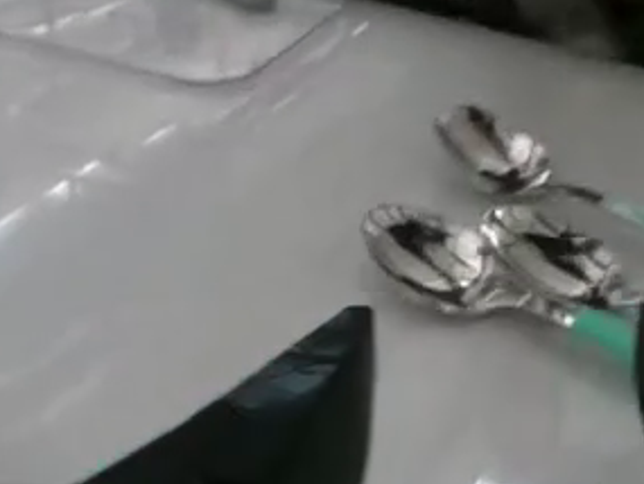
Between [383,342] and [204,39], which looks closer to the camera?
[383,342]

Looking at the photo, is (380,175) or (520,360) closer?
(520,360)

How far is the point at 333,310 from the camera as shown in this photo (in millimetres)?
263

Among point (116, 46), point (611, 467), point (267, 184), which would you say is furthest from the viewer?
point (116, 46)

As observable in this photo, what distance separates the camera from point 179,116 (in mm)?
374

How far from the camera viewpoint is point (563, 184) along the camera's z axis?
0.298 m

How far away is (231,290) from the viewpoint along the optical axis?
0.276 metres

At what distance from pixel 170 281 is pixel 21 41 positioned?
0.242 metres

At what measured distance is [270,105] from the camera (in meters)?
0.380

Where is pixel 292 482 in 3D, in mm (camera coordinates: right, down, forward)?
(-2, 22, 68)

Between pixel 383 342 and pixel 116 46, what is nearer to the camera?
pixel 383 342

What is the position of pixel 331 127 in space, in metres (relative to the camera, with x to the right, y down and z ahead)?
(0.005, -0.056, 0.359)

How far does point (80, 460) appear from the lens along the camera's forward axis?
0.740 feet

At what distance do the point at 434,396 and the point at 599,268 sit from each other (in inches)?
3.03

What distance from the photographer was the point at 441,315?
258 mm

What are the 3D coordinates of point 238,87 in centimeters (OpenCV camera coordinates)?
(-4.3, -8.2, 39.4)

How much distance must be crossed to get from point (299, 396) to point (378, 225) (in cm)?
19.7

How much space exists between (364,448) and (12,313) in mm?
210

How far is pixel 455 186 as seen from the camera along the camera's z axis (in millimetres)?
316

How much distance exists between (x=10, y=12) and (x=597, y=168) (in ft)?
1.212

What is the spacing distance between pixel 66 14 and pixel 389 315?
0.325 m

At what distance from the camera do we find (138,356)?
0.255 m

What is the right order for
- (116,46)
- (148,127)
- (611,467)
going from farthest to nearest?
(116,46) → (148,127) → (611,467)
